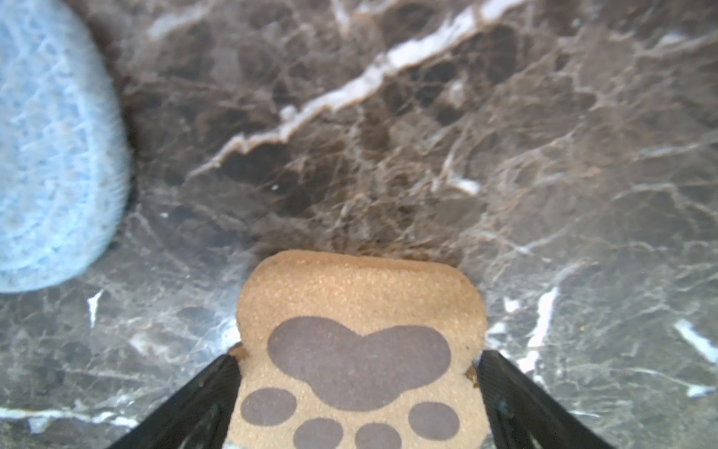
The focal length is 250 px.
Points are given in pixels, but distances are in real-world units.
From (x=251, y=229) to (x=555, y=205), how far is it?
0.101 metres

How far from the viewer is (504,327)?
0.099 meters

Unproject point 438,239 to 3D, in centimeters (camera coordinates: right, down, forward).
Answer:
(2.8, 0.5, 8.7)

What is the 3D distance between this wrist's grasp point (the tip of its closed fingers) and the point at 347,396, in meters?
0.015

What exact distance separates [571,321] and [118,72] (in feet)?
0.559

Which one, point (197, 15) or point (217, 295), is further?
point (217, 295)

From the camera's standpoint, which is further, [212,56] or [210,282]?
[210,282]

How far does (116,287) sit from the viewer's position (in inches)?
3.63

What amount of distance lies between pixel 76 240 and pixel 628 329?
199 mm

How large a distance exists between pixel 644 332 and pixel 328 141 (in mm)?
140

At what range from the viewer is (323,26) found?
6.7cm

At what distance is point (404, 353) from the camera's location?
0.296 feet

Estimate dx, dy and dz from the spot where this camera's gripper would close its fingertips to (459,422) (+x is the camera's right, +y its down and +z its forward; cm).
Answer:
(4.3, 2.7, 0.9)

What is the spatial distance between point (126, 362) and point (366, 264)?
4.24 inches

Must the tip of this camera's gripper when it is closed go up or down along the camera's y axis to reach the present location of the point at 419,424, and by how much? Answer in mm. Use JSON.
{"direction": "down", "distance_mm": 28}

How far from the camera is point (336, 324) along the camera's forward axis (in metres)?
0.086

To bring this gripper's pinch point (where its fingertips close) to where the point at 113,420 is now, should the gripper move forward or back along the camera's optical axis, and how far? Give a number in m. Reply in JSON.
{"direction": "forward", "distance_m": 0.019}

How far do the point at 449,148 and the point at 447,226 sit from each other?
2.4cm

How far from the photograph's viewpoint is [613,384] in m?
0.108

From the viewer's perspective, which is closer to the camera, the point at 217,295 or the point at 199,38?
the point at 199,38

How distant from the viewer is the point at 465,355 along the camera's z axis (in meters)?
0.090

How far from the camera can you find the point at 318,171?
0.260 ft

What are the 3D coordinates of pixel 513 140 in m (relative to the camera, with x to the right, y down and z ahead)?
(0.047, -0.024, 0.076)

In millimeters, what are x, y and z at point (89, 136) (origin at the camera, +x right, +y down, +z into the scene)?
(-74, -22, 69)

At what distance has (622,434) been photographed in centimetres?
11.9
